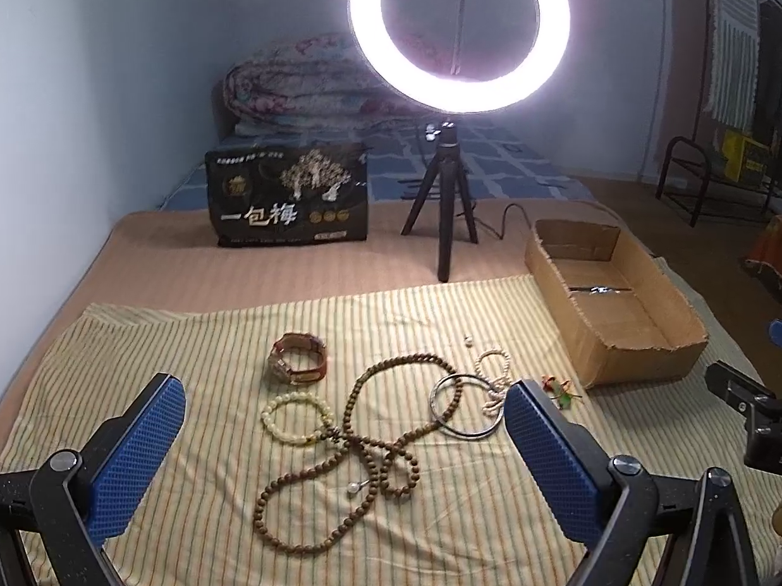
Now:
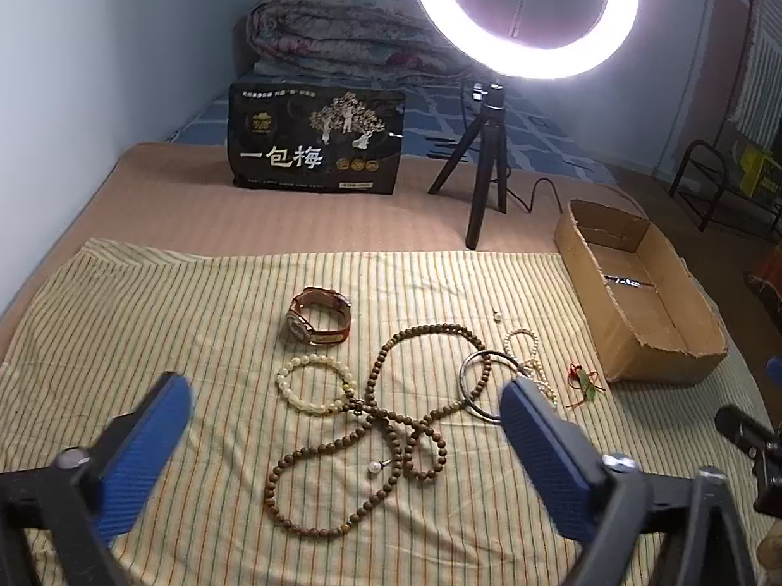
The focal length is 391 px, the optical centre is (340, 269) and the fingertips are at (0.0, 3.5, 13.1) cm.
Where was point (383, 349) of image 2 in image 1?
[358, 382]
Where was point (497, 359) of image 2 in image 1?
[469, 381]
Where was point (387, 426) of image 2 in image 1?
[362, 450]
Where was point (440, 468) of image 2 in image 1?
[414, 484]
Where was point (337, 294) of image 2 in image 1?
[313, 337]
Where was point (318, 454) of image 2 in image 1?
[301, 479]
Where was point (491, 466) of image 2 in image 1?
[466, 479]
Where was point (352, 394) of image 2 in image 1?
[330, 424]
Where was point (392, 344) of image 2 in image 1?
[366, 377]
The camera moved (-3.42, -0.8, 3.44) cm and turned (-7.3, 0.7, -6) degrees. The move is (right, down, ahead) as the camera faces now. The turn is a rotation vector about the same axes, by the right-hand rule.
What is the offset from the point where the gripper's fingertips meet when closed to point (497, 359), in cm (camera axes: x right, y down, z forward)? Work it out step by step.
Same point in image 1: (469, 381)
Lens distortion: too large to triangulate
Depth by eye ≈ 33.5 cm
Right of the camera ≈ 14.6 cm
Down from the camera ≈ 8.4 cm
From the fingertips = (right, down, depth) − fingertips = (14.6, 8.4, 33.5) − (0.0, 3.5, 13.1) = (14.6, 4.9, 20.4) cm
Between the fingers? no
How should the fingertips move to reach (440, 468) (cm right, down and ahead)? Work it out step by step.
Same point in image 1: (414, 484)
Lens distortion: too large to triangulate
Depth by eye ≈ 24.6 cm
Right of the camera ≈ 7.2 cm
Down from the camera ≈ 14.2 cm
From the fingertips = (right, down, depth) − fingertips = (7.2, 14.2, 24.6) − (0.0, 3.5, 13.1) = (7.2, 10.7, 11.5) cm
Between the fingers? no
